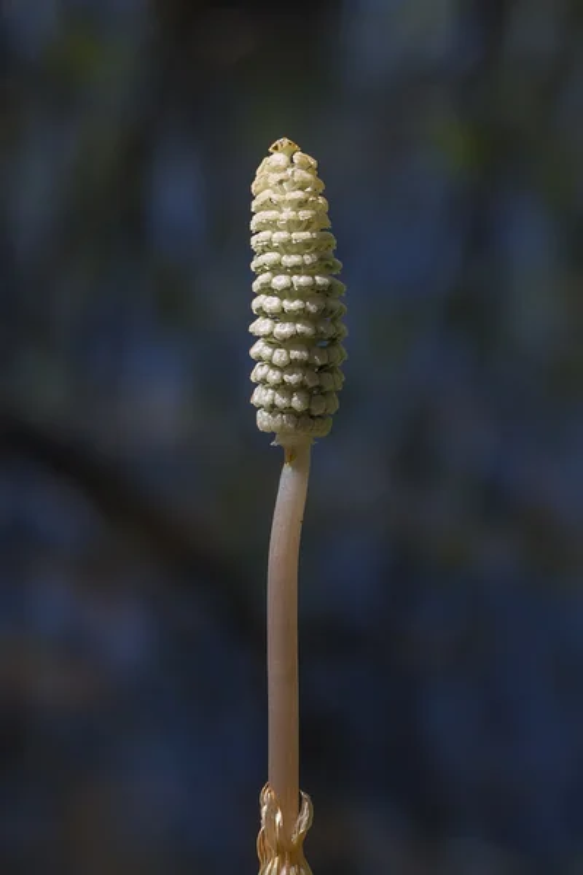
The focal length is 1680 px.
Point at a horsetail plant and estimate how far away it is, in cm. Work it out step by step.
Pixel: (296, 423)
Opposite edges: (284, 872), (296, 149)
Span in pixels = sqrt((296 - 284)^2 + (872 - 149)^2) = 723 px
Real span ≈ 6.5 cm
Depth = focal length * real span / span in pixels = 1680 * 6.5 / 723 = 15.1 cm
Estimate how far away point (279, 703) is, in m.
0.158
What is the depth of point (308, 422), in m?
0.152
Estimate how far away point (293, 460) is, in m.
0.157
